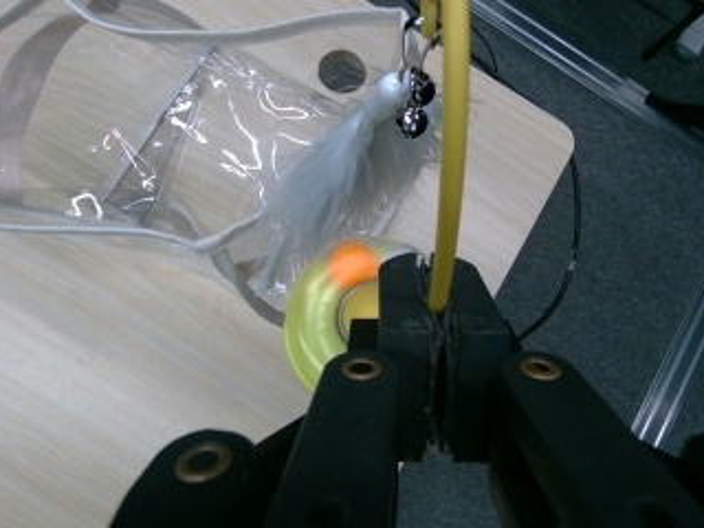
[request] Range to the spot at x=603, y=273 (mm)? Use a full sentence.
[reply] The range from the camera to the spot at x=603, y=273 is 1153 millimetres.
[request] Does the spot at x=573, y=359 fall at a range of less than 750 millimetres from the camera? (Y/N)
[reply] N
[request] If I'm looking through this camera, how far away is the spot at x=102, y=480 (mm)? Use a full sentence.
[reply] The distance between the lens and the spot at x=102, y=480 is 420 millimetres.
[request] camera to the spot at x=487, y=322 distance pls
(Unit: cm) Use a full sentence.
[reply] The distance between the lens and the spot at x=487, y=322 is 8.2 centimetres.
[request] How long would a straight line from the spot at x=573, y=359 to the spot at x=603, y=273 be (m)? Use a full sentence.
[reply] From the spot at x=573, y=359 to the spot at x=603, y=273 it is 0.230 metres.
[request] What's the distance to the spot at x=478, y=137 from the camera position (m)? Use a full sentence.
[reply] The z-distance from the camera to the spot at x=478, y=137 is 0.494 metres.
